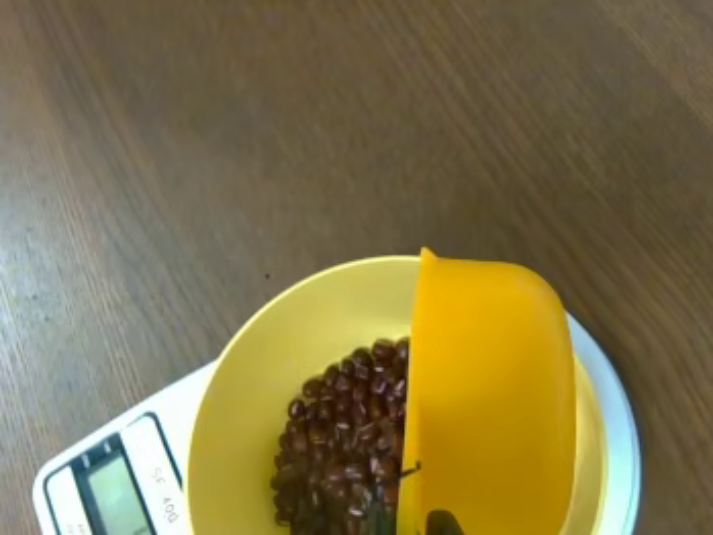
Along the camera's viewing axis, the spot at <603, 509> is 0.168 m out.
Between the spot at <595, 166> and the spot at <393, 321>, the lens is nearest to the spot at <393, 321>.
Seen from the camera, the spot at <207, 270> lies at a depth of 0.321 m.
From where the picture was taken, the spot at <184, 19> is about 0.395 m away.
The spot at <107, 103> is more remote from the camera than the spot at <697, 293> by 0.111 m.
